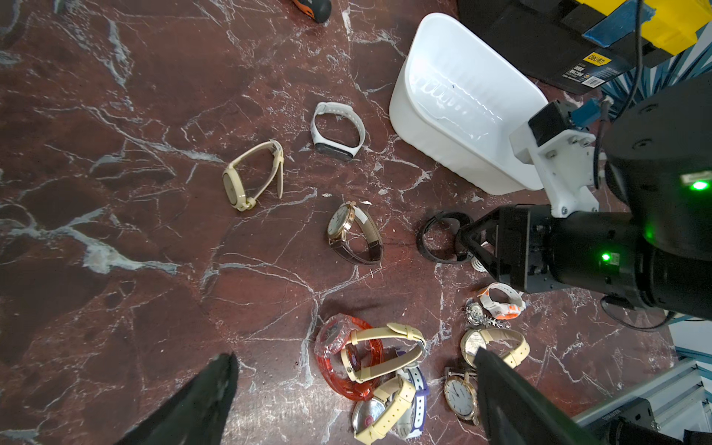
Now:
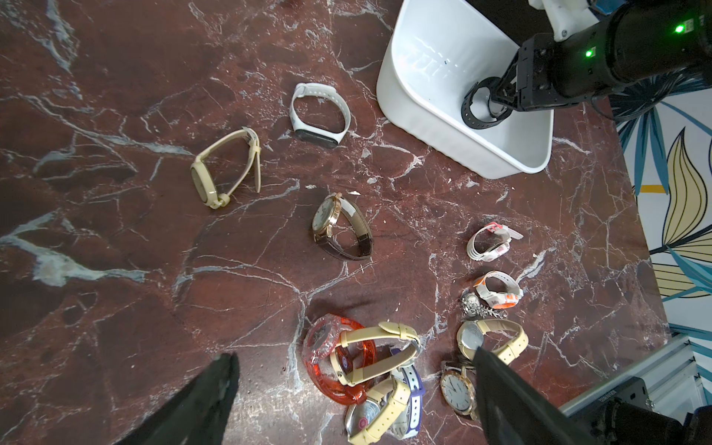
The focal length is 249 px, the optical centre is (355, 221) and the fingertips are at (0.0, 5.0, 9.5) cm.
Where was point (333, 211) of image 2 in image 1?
[347, 217]
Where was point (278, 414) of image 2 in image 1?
[289, 406]
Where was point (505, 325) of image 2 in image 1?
[507, 334]
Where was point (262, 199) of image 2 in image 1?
[283, 204]
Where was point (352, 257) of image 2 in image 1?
[363, 261]
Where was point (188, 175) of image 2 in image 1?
[220, 180]
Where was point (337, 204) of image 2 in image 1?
[351, 212]
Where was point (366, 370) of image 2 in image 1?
[373, 369]
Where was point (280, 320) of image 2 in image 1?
[295, 317]
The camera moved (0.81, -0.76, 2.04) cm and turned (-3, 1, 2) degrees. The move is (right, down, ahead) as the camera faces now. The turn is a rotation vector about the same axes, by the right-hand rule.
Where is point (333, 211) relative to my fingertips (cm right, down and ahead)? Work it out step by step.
Match in image 1: (347, 217)
Lens distortion: small
With the camera's turn undone = (347, 217) rotated by (3, -1, -2) degrees = (342, 204)
Disparity in x = 342 - 333 = 9 px, too small to triangulate
Depth ≈ 22.9 cm
Right of the camera = (x - centre x) * depth / focal length = (333 - 355) * 22.9 / 249 = -2.0 cm
Down from the camera = (y - centre y) * depth / focal length = (211 - 221) * 22.9 / 249 = -0.9 cm
Offset = (right, down, depth) - fingertips = (-2.0, -0.9, 22.9) - (0.0, 5.0, 9.5) = (-2.0, -5.9, 13.4) cm
Would the fingertips close on that exact spot? no
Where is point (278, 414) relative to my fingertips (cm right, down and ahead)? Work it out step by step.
Match in image 1: (289, 406)
Lens distortion: small
With the camera's turn undone = (289, 406) rotated by (3, -1, -2) degrees = (293, 389)
Disparity in y = 389 - 414 = -25 px
Pixels from centre = 389 - 221 = 168 px
Depth = (focal length * move down - pixels from centre * move ahead) / disparity = (249 * (-0.76) - 168 * 2.04) / (-25) = (-189.24 - 342.72) / (-25) = -531.96 / (-25) = 21.3 cm
Right of the camera ≈ -6.6 cm
Down from the camera ≈ 15.5 cm
Offset = (right, down, depth) - fingertips = (-6.6, 15.5, 21.3) - (0.0, 5.0, 9.5) = (-6.6, 10.5, 11.8) cm
Would the fingertips close on that exact spot? no
